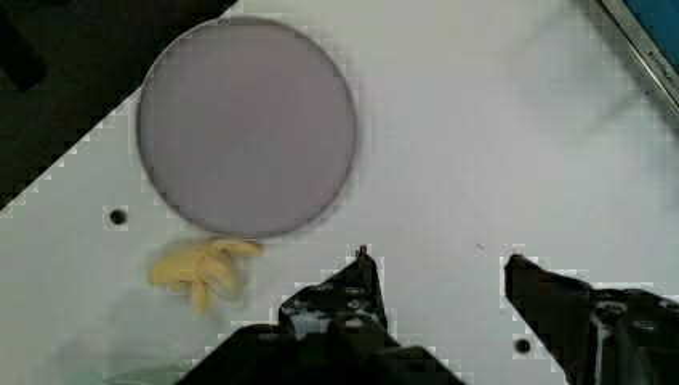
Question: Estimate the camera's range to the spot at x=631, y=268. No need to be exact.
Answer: From where the picture was taken, the spot at x=631, y=268 is about 55 centimetres away.

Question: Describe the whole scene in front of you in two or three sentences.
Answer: I'm looking down at a white surface with a round, greyish-purple disc that looks like a plate and a small yellow object resembling a peeled banana beside it. The black fingers of my gripper reach in from the bottom edge. A dark area fills the upper left corner, and part of a blue and silver object shows at the upper right.

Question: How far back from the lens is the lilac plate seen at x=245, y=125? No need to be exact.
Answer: The camera is separated from the lilac plate seen at x=245, y=125 by 49 centimetres.

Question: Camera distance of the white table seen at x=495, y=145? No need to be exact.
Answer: Looking through the camera, the white table seen at x=495, y=145 is about 54 centimetres away.

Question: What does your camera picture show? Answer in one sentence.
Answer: It shows a round purplish plate-like disc and a small yellow banana-like object on a white surface, with black gripper fingers at the bottom.

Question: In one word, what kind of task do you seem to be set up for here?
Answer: Manipulation

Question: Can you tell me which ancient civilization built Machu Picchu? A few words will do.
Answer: The Inca civilization

